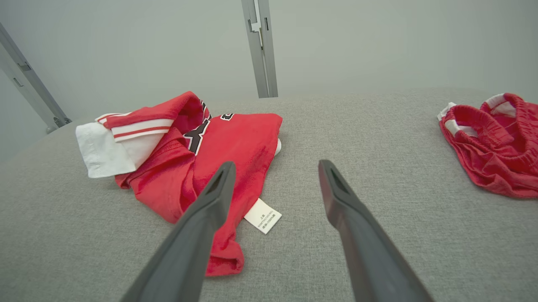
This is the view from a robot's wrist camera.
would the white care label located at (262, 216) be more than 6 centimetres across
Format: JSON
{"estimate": false}
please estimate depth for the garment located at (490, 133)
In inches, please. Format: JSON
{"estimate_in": 8.6}
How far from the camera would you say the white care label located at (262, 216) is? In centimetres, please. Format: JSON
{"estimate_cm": 21.0}
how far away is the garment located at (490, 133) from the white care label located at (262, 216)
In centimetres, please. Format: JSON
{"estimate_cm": 26.4}
